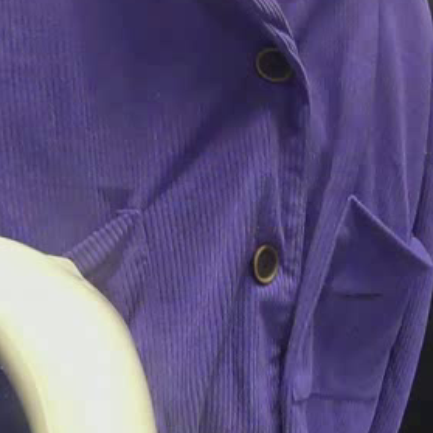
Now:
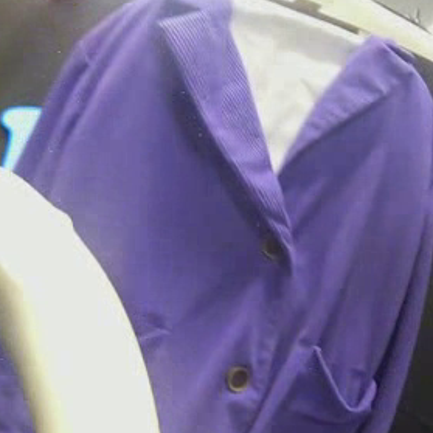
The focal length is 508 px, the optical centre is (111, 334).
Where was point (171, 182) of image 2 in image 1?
out of view
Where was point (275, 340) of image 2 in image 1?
[302, 197]
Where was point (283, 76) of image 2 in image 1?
out of view
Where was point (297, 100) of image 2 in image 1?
out of view
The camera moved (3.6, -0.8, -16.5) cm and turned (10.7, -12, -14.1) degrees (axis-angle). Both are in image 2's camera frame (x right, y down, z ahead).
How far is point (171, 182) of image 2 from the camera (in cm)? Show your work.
In image 1: out of view, so can't triangulate
Estimated depth ≈ 38.3 cm
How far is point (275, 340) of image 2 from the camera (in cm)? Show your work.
In image 1: (302, 197)
Lens distortion: too large to triangulate
Estimated depth ≈ 40.8 cm
